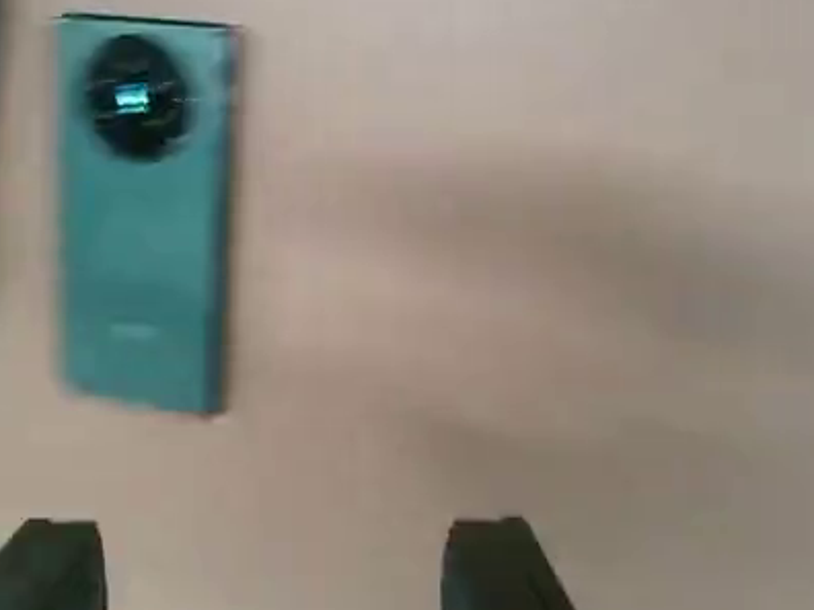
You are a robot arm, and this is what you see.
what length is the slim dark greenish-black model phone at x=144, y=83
Looks like 153 millimetres.
